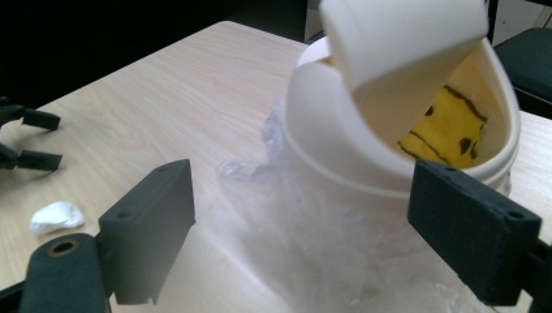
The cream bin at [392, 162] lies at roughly 13 centimetres from the camera.
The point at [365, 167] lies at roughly 13 centimetres from the camera.
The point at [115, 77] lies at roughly 52 centimetres from the camera.
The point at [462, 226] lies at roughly 7 centimetres from the camera.
